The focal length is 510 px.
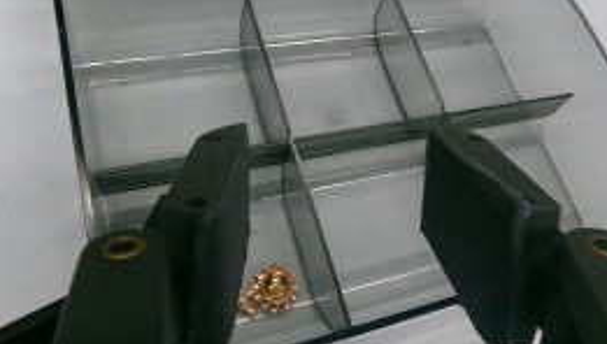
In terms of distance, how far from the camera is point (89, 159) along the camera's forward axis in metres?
0.139

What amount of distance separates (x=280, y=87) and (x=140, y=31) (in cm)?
5.6

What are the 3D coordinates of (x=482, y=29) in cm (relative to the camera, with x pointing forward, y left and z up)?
(23.3, -8.3, 6.7)

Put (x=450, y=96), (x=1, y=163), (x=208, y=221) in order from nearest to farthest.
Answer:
(x=208, y=221) < (x=1, y=163) < (x=450, y=96)

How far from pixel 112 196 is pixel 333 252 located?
7.6 centimetres

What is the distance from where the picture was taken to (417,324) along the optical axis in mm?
173

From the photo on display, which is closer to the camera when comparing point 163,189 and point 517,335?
point 517,335

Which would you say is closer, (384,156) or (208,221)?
(208,221)

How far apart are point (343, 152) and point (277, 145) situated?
0.096ft

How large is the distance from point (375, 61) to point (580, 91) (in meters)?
0.080

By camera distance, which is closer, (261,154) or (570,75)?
(261,154)

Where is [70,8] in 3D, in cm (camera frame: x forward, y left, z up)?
(16.4, 7.6, 5.4)

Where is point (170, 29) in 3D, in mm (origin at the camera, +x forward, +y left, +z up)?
(191, 51, 55)

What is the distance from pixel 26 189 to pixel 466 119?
0.154m

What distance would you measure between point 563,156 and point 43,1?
8.46 inches

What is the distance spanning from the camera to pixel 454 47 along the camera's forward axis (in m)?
0.225

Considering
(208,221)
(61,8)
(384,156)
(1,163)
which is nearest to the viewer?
(208,221)

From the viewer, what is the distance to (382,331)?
169mm

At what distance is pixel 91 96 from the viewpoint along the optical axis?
0.580 ft

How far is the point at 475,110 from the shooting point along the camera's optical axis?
18.3 centimetres

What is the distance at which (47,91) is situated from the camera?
0.576ft

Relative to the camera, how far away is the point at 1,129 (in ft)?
0.547

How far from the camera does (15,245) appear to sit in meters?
0.154
